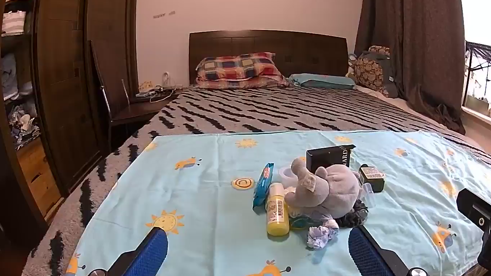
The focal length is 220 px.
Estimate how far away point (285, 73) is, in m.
1.878
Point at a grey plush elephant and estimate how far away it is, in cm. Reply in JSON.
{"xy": [326, 188], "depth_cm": 28.1}
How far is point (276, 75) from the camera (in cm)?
157.2
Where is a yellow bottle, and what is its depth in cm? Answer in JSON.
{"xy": [278, 213], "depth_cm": 30.0}
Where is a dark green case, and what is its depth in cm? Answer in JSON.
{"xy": [372, 177], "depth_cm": 38.9}
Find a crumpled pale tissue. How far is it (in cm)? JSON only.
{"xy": [321, 236], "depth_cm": 26.6}
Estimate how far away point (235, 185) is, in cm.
41.6
